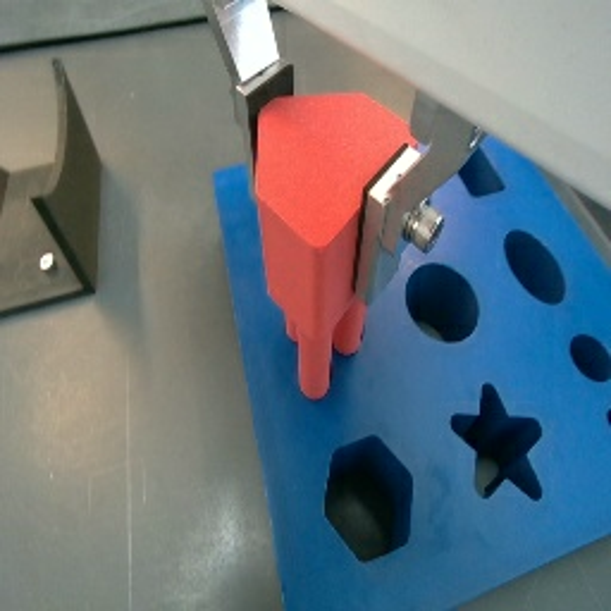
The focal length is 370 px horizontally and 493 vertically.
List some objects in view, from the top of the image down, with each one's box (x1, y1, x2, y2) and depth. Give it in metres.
black plastic bracket: [0, 60, 100, 317]; 0.232 m
blue shape sorter board: [215, 138, 611, 611]; 0.221 m

